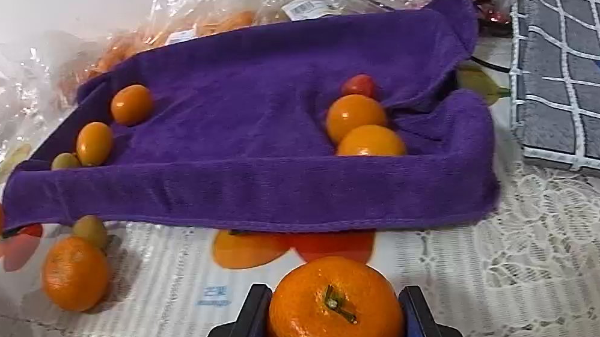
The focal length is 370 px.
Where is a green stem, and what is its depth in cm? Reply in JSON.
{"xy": [332, 300], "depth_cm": 9.9}
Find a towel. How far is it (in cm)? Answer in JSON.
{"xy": [238, 128], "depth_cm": 25.1}
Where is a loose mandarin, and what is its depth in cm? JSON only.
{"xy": [76, 272], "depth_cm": 15.1}
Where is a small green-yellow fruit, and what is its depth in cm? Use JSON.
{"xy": [91, 230], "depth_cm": 18.3}
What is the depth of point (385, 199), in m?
0.16
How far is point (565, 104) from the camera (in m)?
0.18
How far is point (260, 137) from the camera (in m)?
0.23
